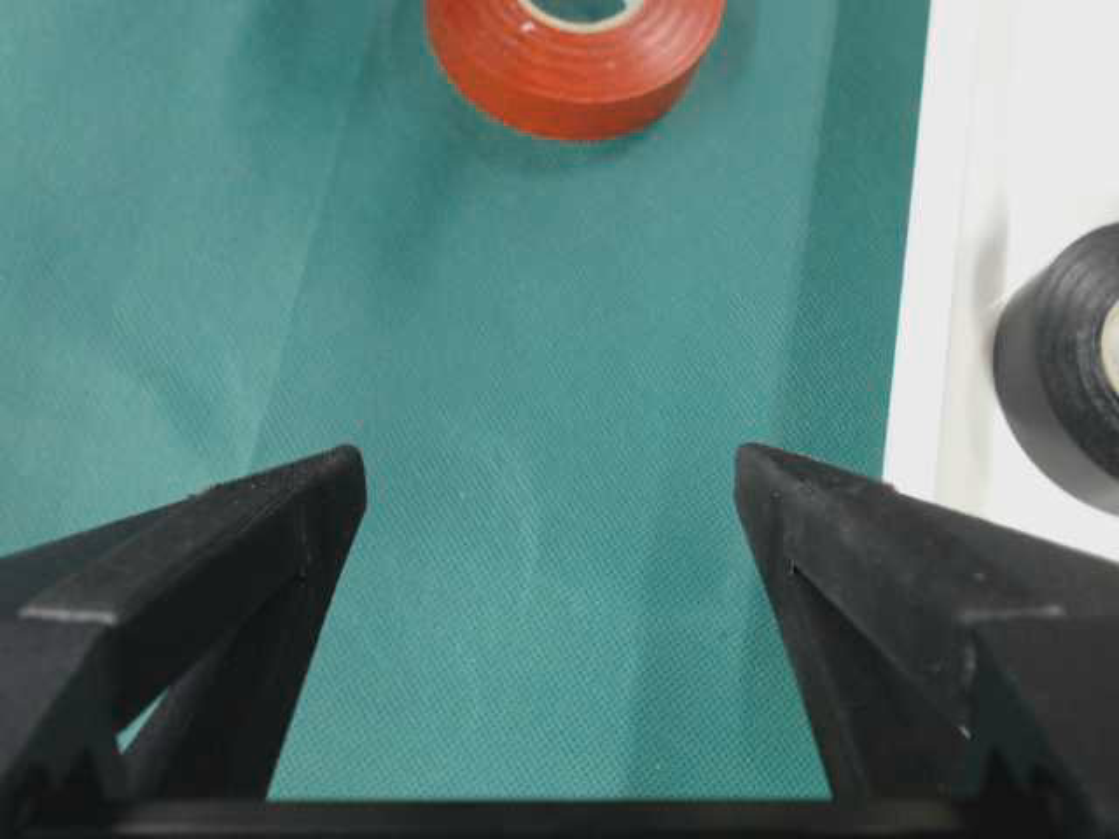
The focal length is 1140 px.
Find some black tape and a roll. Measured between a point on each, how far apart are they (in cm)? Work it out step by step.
Black tape: at (1058, 397), depth: about 26.0 cm
Roll: at (553, 77), depth: about 26.8 cm
Difference across the image: about 13.8 cm
Depth difference = 26.8 - 26.0 = 0.8 cm
Total distance = sqrt(difference across the image^2 + depth difference^2) = sqrt(13.8^2 + 0.8^2) = 13.8 cm
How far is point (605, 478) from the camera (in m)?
0.263
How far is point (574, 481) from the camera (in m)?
0.262
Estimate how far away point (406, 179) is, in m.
0.277
